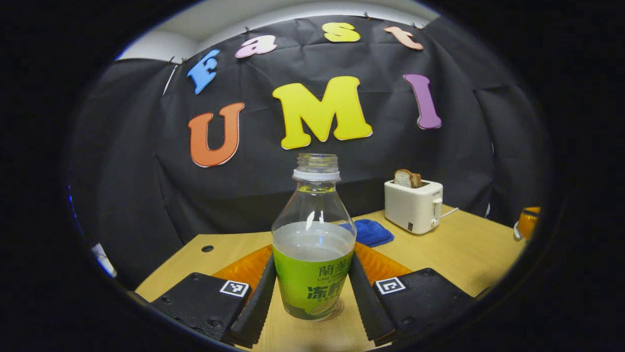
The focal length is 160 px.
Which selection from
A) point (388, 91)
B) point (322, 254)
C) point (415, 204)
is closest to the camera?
point (322, 254)

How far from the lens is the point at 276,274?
0.345 ft

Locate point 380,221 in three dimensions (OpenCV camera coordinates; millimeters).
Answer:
(236, 177, 499)

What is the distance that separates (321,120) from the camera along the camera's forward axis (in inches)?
19.63

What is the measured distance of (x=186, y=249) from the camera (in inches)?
15.48

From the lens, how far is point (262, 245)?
45.0 cm

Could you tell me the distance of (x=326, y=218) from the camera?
96 mm

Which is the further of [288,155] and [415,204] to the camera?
[288,155]

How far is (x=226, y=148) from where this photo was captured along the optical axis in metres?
0.512

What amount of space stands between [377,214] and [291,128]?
0.460m

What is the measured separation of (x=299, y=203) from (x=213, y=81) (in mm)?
782

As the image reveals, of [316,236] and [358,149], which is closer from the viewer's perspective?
[316,236]

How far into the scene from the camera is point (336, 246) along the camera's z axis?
0.090 metres

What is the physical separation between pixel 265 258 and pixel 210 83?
80.1 cm

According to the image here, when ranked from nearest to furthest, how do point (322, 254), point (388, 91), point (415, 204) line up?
point (322, 254), point (415, 204), point (388, 91)

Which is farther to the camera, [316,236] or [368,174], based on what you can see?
[368,174]

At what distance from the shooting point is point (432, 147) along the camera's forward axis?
1.729ft

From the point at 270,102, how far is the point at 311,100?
0.146 metres

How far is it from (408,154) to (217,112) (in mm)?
762

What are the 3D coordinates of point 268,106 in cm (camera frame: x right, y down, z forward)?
(-15.2, -27.4, 49.9)

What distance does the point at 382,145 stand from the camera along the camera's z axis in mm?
513

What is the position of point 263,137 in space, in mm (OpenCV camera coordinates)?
(-165, -147, 506)

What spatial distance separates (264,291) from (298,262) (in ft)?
0.106
